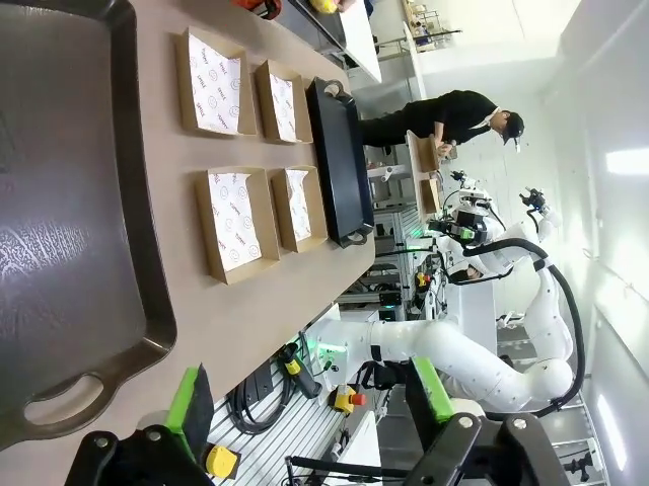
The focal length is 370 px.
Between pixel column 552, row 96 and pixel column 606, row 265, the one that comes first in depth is pixel column 606, row 265.
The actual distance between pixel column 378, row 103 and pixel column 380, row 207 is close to 1.75 m.
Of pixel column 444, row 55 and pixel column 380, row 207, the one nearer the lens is pixel column 380, row 207.
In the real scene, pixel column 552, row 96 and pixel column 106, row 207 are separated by 4.51 m, point to point.
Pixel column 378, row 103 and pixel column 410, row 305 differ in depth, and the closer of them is pixel column 410, row 305.
